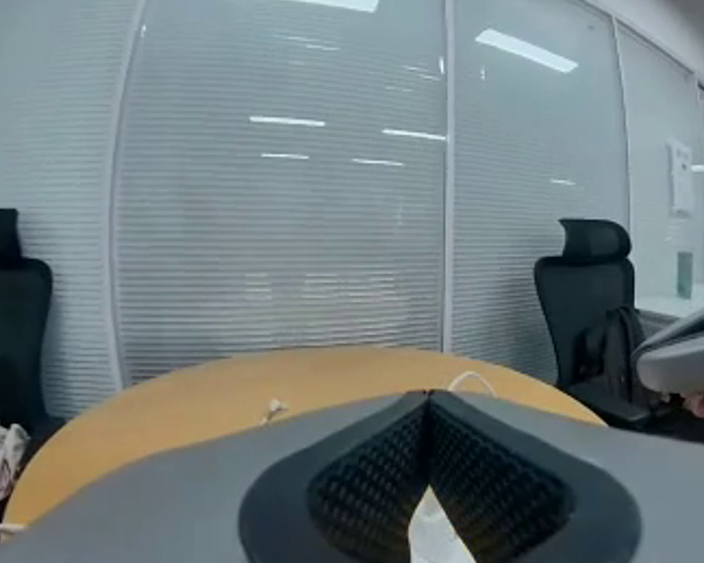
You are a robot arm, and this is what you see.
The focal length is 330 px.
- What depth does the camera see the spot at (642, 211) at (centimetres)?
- 129.6cm.
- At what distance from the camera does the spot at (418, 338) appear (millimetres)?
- 1132mm.
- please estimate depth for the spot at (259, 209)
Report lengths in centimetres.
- 98.4cm.
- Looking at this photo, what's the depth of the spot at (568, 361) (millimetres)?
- 944mm.
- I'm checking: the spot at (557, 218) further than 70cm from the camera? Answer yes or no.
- Yes.
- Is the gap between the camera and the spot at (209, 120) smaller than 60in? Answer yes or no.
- Yes.
